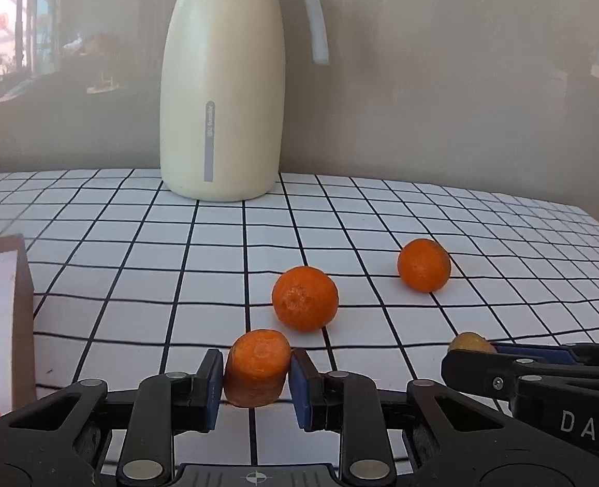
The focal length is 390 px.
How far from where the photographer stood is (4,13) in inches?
13.76

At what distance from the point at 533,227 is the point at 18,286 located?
545 millimetres

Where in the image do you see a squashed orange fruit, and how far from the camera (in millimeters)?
(258, 367), 132 millimeters

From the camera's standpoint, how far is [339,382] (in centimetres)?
10.0

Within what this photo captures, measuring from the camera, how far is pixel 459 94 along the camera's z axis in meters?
0.50

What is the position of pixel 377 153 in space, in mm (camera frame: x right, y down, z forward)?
(111, -126, 526)

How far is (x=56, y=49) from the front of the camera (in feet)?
1.30

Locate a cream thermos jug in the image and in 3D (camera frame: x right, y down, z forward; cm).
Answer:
[223, 78], at (-6.6, -15.3, 33.0)

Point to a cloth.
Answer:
[205,252]

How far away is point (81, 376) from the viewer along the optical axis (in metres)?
0.17

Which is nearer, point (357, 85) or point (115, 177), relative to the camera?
point (115, 177)

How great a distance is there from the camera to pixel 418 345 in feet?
0.76

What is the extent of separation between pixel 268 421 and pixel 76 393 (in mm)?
110

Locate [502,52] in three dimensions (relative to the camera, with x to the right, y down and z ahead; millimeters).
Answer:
(313, -288, 476)

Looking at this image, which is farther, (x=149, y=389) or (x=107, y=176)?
(x=107, y=176)

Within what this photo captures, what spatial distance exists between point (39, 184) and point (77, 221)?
5.55 inches

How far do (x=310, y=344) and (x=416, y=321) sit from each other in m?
0.08

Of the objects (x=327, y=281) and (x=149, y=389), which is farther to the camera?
(x=327, y=281)

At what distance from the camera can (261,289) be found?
26.5 centimetres

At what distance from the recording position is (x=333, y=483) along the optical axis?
56 millimetres
